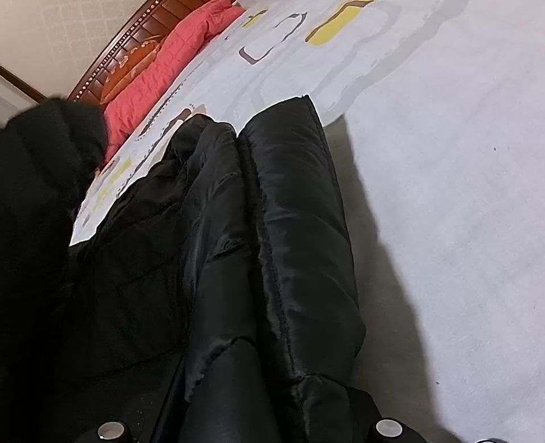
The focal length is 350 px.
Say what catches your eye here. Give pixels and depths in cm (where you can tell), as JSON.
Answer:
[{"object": "dark hump", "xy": [6, 213]}, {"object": "bed sheet", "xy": [501, 168], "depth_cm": 9.7}]

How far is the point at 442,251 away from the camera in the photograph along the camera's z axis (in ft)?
0.320

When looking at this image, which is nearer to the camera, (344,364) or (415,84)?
(344,364)

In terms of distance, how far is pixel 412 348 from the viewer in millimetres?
87

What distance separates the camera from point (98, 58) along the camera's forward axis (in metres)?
1.488

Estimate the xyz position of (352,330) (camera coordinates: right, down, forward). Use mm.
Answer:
(22, 30, 91)

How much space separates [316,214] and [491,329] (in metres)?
0.064

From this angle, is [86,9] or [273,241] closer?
[273,241]

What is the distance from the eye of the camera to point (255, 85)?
347 millimetres

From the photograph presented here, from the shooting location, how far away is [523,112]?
100mm

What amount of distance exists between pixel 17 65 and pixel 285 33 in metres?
1.806

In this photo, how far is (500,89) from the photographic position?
4.47 inches

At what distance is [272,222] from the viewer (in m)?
0.110

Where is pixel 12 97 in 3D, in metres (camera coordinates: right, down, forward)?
(-1.306, -0.711, 1.351)

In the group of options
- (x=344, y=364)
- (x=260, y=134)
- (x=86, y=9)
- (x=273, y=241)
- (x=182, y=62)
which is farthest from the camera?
(x=86, y=9)

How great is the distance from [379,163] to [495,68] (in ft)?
0.243

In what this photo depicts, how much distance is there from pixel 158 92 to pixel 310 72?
1.061 meters

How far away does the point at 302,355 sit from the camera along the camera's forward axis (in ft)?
0.265
